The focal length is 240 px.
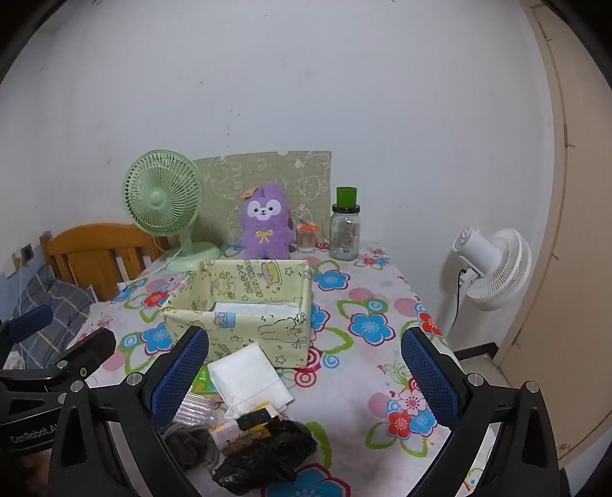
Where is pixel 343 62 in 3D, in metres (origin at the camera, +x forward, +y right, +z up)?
(0.500, 0.116, 0.586)

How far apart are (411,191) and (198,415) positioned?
771 millimetres

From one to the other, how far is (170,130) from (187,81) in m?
0.172

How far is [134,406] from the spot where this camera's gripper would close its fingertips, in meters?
0.098

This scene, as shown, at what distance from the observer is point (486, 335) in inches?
39.12

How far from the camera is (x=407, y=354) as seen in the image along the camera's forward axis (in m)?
0.097

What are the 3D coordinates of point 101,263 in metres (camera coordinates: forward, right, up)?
(0.730, -0.867, -0.007)

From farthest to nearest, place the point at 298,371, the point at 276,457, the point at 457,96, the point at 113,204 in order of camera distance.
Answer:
the point at 113,204, the point at 457,96, the point at 298,371, the point at 276,457

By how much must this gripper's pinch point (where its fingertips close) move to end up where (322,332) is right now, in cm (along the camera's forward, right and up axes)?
(24.6, 2.9, -8.0)

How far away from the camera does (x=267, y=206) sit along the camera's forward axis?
61.6 centimetres

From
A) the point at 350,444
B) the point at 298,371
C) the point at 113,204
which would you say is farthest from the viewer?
the point at 113,204

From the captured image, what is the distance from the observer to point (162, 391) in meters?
0.061

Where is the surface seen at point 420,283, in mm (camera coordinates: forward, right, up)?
(812, 441, -81)

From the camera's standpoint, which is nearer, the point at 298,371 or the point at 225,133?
the point at 298,371

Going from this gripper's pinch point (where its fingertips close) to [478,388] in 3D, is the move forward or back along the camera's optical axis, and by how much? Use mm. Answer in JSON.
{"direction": "back", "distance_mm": 74}

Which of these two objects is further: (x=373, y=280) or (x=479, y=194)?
(x=479, y=194)

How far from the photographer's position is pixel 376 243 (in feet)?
2.373

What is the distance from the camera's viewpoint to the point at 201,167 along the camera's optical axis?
63.8cm

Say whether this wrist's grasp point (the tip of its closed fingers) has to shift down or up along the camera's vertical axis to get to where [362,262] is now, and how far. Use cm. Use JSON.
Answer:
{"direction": "up", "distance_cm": 3.4}

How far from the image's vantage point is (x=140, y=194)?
442mm

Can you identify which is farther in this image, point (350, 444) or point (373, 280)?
point (373, 280)

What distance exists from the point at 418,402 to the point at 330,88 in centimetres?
74.8

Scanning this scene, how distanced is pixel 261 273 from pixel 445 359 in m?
0.354

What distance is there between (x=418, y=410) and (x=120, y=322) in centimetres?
54.9

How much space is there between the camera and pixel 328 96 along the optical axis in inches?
21.80

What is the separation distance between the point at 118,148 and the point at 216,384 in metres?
0.862

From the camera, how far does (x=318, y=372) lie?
29.9cm
